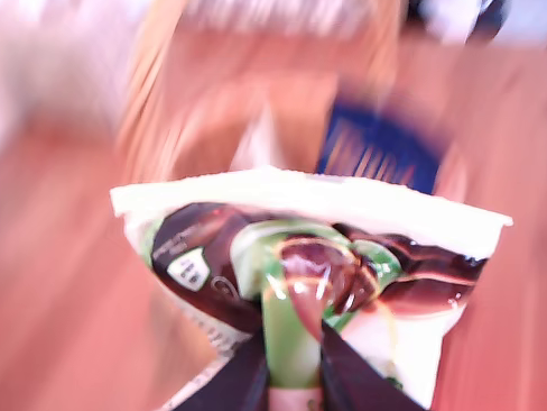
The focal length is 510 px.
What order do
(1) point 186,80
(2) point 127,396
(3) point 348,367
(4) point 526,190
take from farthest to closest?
1. (1) point 186,80
2. (4) point 526,190
3. (2) point 127,396
4. (3) point 348,367

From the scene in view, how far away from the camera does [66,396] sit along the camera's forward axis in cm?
38.0

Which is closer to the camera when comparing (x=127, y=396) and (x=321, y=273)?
(x=321, y=273)

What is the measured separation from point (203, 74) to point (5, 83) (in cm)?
22.2

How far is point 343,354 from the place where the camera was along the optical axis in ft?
0.353

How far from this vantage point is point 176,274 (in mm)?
130

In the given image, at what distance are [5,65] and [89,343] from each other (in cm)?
33.0

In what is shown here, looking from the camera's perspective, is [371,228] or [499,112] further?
[499,112]

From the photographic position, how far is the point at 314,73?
597mm

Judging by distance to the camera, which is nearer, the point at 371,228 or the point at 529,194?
the point at 371,228

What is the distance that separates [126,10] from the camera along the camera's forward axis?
54.8cm

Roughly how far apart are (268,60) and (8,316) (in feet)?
1.312

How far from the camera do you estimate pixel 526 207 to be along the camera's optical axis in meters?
0.429

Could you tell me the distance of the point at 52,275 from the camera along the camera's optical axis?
459 millimetres

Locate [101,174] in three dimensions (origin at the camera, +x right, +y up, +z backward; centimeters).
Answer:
(-18.1, 3.2, -53.9)

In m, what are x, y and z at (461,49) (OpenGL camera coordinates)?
(0.212, 0.175, -0.581)

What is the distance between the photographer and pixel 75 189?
530mm

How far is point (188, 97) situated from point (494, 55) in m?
0.347

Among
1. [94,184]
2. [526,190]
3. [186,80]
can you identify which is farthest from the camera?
[186,80]

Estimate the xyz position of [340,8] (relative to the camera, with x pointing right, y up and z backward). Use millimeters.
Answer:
(81, 238, -626)

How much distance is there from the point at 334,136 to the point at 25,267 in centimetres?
32.0

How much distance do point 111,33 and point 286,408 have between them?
510mm

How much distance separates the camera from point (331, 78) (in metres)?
0.586
